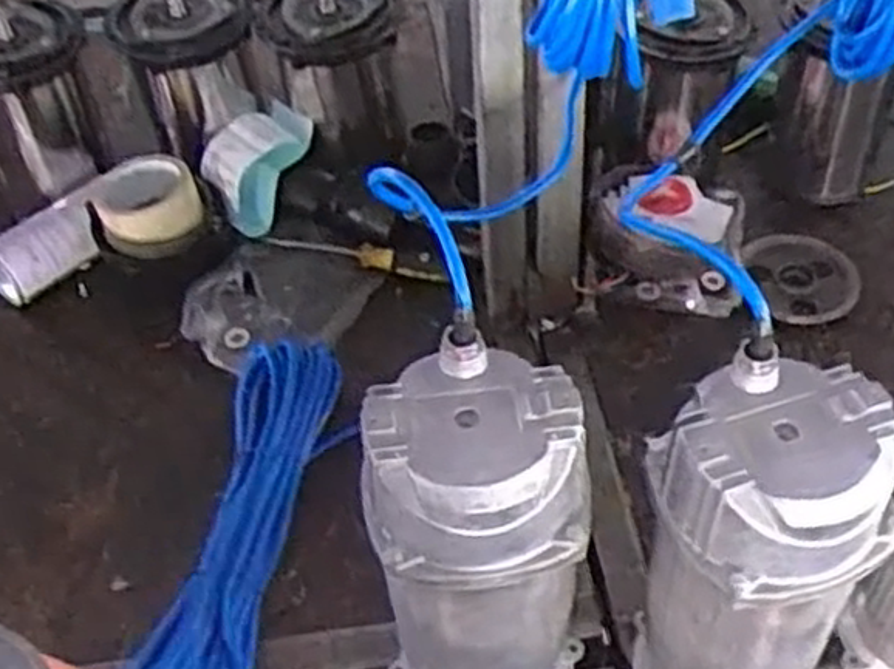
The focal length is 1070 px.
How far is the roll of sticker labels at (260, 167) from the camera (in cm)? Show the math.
Endpoints: (290, 108), (233, 227)
True size ~ 13.4 cm
Apparent size = sqrt((290 - 233)**2 + (227 - 108)**2) = 132 px
Distance = focal length * true size / apparent size = 1070 * 13.4 / 132 = 108.6 cm
